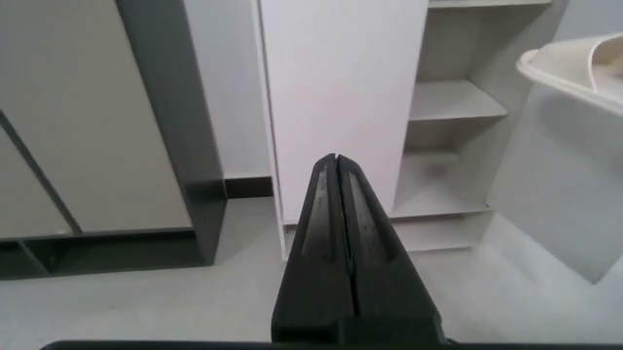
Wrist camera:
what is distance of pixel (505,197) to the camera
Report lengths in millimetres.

604 millimetres

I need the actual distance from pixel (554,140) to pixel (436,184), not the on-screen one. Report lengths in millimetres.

237 millimetres

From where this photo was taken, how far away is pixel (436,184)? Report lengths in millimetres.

700 millimetres

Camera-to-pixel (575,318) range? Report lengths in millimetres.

592 millimetres

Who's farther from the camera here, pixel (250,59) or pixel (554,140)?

Pixel (250,59)

